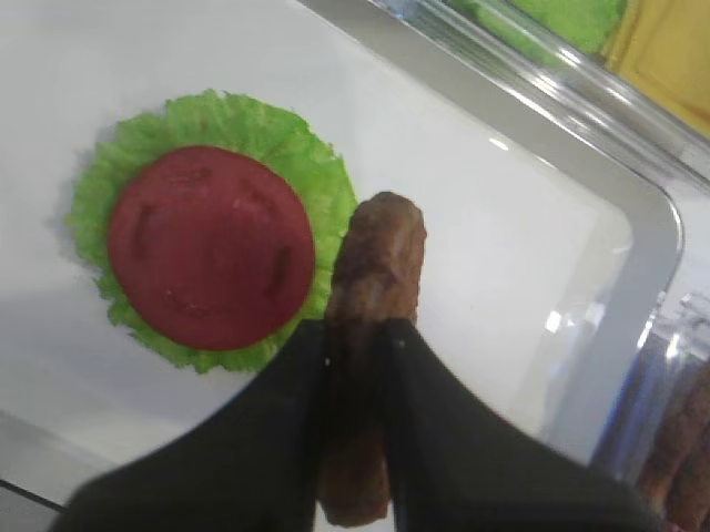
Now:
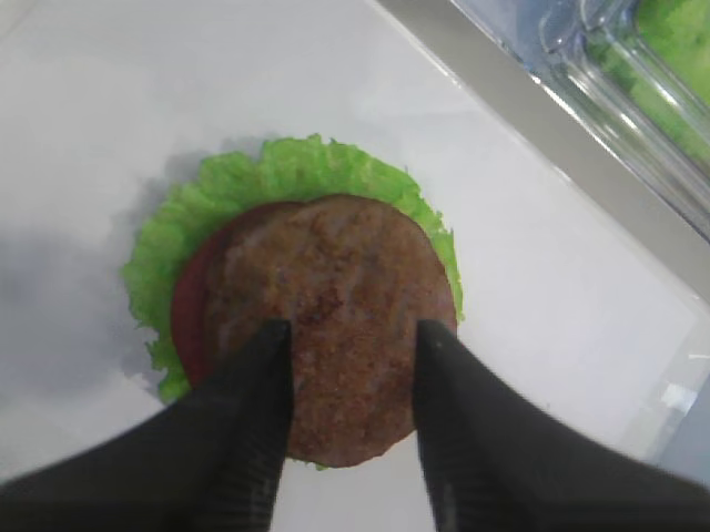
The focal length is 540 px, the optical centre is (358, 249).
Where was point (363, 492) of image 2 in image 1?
hidden
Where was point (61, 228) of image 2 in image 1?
[17, 200]
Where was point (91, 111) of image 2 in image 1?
[29, 101]
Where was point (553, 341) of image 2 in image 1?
[464, 252]
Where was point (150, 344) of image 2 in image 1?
[97, 279]
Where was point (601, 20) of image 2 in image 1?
out of view
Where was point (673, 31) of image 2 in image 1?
out of view
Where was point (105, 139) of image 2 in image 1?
[44, 122]
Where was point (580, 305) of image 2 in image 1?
[485, 217]
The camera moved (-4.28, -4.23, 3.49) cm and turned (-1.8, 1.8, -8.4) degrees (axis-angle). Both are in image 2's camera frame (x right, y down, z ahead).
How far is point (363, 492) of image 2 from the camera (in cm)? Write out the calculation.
In image 1: hidden, so can't triangulate
Estimated depth ≈ 22.9 cm
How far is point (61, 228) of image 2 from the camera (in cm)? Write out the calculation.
In image 1: (17, 200)
Lens distortion: small
Without the rotation = (17, 200) rotated by (1.8, -1.8, 8.4) degrees = (4, 130)
Shift in y = 130 - 228 = -98 px
Pixels from centre = 130 - 249 = -119 px
Depth = (focal length · move down - pixels from centre · move ahead) / shift = (540 · (-4.23) - (-119) · 3.49) / (-98) = (-2284.2 - (-415.31)) / (-98) = -1868.89 / (-98) = 19.1 cm
